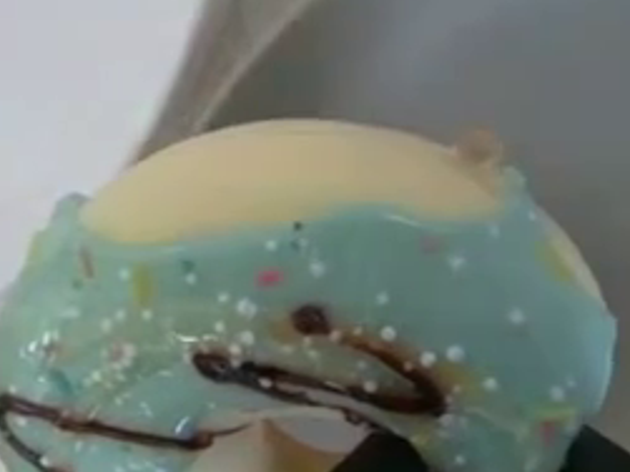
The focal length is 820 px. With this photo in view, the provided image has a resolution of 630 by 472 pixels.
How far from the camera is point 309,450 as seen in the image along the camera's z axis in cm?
9.6

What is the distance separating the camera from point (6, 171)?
164 millimetres

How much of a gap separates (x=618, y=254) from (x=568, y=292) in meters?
0.046

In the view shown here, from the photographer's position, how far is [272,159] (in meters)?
0.086

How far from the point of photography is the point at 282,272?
3.16 inches

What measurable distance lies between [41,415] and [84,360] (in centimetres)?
1.0

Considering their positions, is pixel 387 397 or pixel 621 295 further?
pixel 621 295

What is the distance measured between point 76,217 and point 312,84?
0.050 metres

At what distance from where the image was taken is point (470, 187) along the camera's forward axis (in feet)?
0.264

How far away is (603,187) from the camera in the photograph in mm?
117

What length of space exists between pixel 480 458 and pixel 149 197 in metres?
0.044

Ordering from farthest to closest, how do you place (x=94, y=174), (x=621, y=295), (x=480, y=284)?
(x=94, y=174) → (x=621, y=295) → (x=480, y=284)

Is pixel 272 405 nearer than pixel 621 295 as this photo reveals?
Yes

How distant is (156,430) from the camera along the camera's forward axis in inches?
3.57

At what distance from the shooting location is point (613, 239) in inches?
4.67

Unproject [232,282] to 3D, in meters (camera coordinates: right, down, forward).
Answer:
(-0.008, 0.005, 0.082)

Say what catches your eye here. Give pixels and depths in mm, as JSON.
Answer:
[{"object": "green-iced donut", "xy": [294, 337], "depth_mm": 81}]

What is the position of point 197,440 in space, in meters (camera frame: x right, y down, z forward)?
(-0.013, 0.023, 0.092)
